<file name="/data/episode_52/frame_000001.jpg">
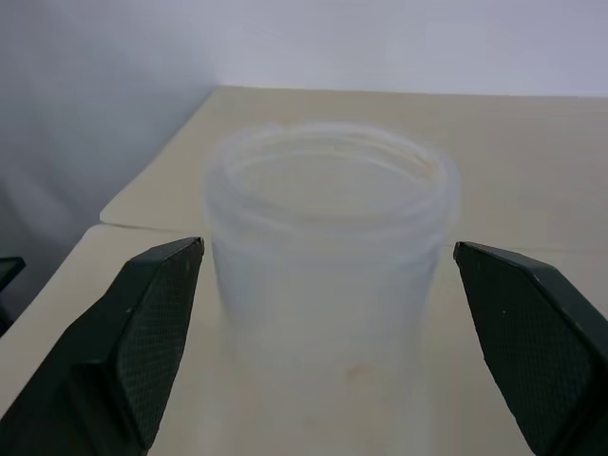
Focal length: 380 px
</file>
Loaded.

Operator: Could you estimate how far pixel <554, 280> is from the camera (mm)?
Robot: About 70 millimetres
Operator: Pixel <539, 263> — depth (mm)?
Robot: About 75 millimetres
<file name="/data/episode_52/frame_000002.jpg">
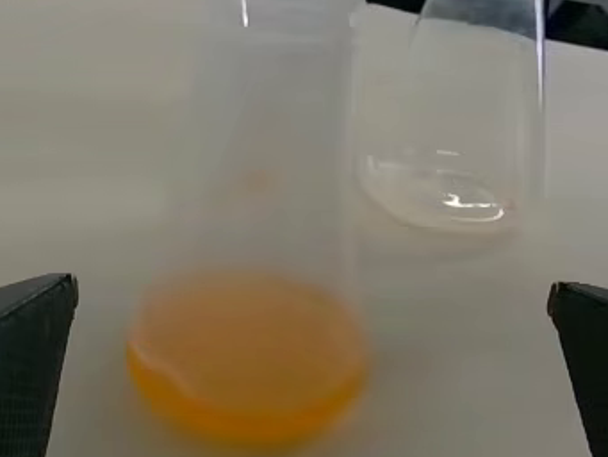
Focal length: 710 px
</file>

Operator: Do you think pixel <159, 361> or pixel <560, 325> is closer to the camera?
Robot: Pixel <560, 325>
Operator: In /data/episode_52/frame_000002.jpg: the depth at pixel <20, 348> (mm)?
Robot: About 77 millimetres
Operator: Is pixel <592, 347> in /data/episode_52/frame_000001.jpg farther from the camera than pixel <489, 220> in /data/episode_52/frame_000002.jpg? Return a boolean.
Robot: False
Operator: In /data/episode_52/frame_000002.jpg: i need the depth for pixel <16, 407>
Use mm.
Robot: About 75 millimetres
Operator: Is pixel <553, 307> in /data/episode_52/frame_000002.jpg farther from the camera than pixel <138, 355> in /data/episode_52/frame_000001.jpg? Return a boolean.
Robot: True
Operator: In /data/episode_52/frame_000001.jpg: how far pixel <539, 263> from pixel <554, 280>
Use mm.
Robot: About 6 millimetres
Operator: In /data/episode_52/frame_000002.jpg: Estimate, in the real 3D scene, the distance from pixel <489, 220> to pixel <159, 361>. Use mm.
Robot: About 209 millimetres
